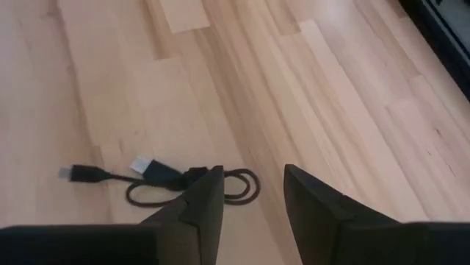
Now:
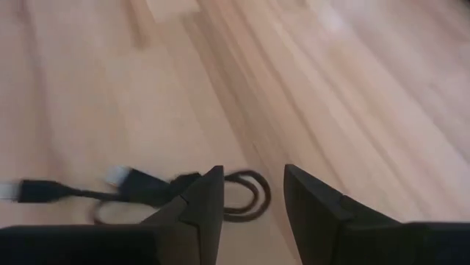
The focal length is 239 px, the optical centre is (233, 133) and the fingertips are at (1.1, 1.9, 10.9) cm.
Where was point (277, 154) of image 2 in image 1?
[266, 155]
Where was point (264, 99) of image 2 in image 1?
[257, 108]
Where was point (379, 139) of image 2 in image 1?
[342, 148]
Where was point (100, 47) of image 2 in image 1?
[125, 53]
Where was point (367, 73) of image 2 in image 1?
[339, 92]
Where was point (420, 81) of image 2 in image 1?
[378, 103]
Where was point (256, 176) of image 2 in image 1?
[249, 173]
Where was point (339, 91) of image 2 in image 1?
[316, 106]
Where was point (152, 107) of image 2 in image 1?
[168, 109]
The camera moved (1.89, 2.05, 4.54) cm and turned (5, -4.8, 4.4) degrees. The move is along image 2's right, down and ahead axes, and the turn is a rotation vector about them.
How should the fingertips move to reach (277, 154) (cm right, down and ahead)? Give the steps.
Same point in image 1: (266, 155)
Lens distortion: small
Without the rotation = (266, 155) rotated by (-5, 4.8, -4.4) degrees = (290, 173)
Parallax in y = 173 - 154 = 19 px
Pixels from centre = 173 - 133 = 40 px
Depth = (focal length * move down - pixels from centre * move ahead) / parallax = (239 * 2.05 - 40 * 4.54) / 19 = (489.95 - 181.6) / 19 = 308.35 / 19 = 16.2 cm
Right of the camera = (x - centre x) * depth / focal length = (277 - 233) * 16.2 / 239 = 3.0 cm
Down from the camera = (y - centre y) * depth / focal length = (154 - 133) * 16.2 / 239 = 1.4 cm
Offset = (right, down, depth) - fingertips = (3.0, 1.4, 16.2) - (1.1, 1.9, 10.9) = (1.9, -0.5, 5.3) cm
Between the fingers? no
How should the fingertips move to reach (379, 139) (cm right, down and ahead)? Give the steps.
Same point in image 1: (342, 148)
Lens distortion: small
Without the rotation = (342, 148) rotated by (-5, 4.8, -4.4) degrees = (370, 161)
Parallax in y = 161 - 139 = 22 px
Pixels from centre = 161 - 133 = 28 px
Depth = (focal length * move down - pixels from centre * move ahead) / parallax = (239 * 2.05 - 28 * 4.54) / 22 = (489.95 - 127.12) / 22 = 362.83 / 22 = 16.5 cm
Right of the camera = (x - centre x) * depth / focal length = (379 - 233) * 16.5 / 239 = 10.1 cm
Down from the camera = (y - centre y) * depth / focal length = (139 - 133) * 16.5 / 239 = 0.4 cm
Offset = (right, down, depth) - fingertips = (10.1, 0.4, 16.5) - (1.1, 1.9, 10.9) = (9.0, -1.5, 5.6) cm
Between the fingers? no
